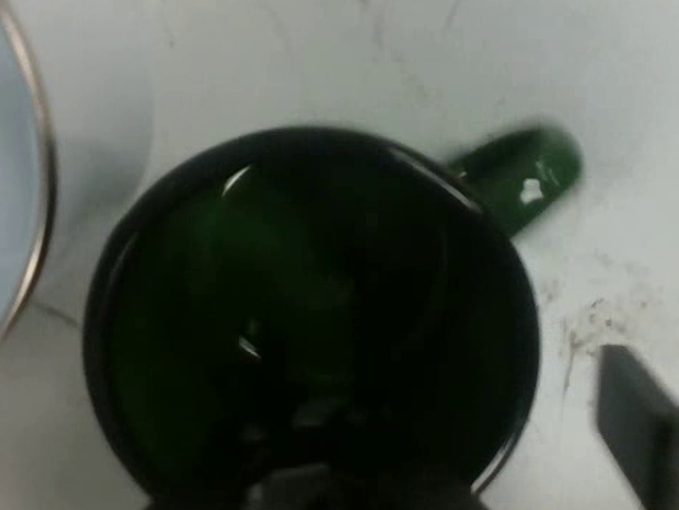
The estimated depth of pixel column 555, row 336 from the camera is 25.7 centimetres.
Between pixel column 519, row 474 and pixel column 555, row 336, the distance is 4.5 centimetres.
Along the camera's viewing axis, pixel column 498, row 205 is 23.4 centimetres out.
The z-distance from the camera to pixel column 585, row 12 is 23.2 centimetres.
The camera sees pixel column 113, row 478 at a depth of 27.3 centimetres.
